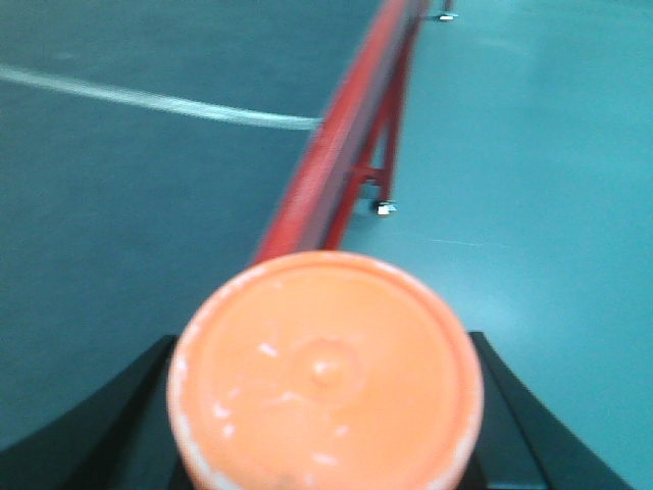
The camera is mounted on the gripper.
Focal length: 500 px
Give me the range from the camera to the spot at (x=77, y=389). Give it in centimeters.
~38.4 centimeters

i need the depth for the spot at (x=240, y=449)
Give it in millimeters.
~80 millimeters

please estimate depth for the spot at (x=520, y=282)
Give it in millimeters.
~1437 millimeters

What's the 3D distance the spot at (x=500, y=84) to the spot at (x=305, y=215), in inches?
~70.8 inches

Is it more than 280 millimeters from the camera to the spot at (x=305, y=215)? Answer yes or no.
yes

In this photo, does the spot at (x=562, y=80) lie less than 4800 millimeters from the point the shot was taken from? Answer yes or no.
yes

